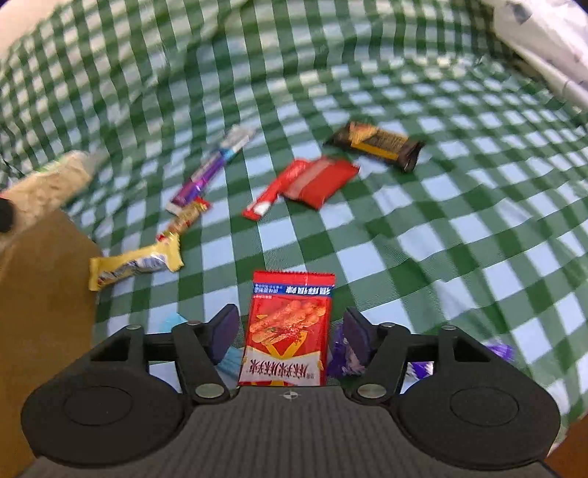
### How far away does the surface at [208, 111] sit from the point where this was shot? Measure in centimetres. Return JSON.
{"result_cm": 42.4}

### What's the z-distance of the surface at [241, 293] from the camera? Measure in centimetres. Return JSON.
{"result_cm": 20.9}

### Let me know the depth of the surface at [296, 111]. Measure in centimetres. Return JSON.
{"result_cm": 37.3}

### Does the surface at [203, 94] lie farther from the camera than the surface at [144, 291]? Return JSON.
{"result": true}

### Ranking the surface at [309, 351] and the surface at [386, 327] by distance from the camera, which comes out farther? Return JSON.
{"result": "surface at [309, 351]"}

